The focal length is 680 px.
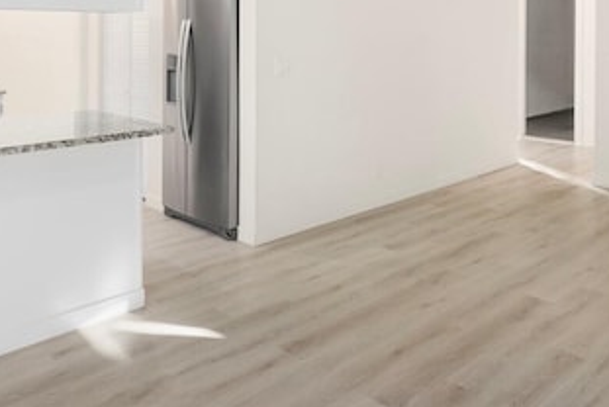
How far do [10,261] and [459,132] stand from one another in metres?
4.35

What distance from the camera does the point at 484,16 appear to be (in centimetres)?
655

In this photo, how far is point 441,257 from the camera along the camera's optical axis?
176 inches

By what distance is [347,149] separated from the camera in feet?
17.7

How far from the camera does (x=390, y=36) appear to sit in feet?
18.3

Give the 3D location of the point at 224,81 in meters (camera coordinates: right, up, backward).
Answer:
(-0.54, 0.86, -4.79)

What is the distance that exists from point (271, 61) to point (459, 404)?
9.19 feet

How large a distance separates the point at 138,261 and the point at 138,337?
0.45 m

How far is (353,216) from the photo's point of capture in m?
5.50

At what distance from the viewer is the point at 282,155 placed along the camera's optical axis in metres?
4.92

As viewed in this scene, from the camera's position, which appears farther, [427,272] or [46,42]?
[46,42]

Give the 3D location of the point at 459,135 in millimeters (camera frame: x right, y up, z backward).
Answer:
(1525, 662, -6496)

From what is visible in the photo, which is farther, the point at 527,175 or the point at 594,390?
the point at 527,175

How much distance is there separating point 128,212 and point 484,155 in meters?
4.26

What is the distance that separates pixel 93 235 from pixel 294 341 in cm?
113

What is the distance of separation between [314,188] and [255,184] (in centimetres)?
59

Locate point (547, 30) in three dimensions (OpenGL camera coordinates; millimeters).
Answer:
(4108, 2925, -10838)

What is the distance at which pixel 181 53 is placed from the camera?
505 centimetres

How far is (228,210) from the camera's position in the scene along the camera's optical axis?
193 inches

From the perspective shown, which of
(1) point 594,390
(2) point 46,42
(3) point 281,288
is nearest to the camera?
(1) point 594,390

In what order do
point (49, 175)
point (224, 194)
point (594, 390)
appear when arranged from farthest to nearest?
point (224, 194) > point (49, 175) > point (594, 390)

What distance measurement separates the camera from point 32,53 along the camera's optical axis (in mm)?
6205

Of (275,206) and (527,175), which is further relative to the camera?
(527,175)
